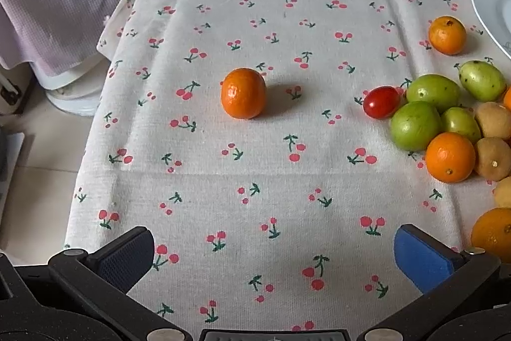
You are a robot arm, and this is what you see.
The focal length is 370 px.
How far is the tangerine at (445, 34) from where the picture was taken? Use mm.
Estimated at 256 millimetres.

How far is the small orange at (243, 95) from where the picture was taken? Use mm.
Estimated at 224 millimetres.

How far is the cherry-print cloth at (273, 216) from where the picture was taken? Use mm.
Estimated at 203 millimetres.

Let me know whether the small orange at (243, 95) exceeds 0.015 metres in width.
yes

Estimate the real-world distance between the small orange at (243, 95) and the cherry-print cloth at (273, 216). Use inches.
3.0 inches or so.

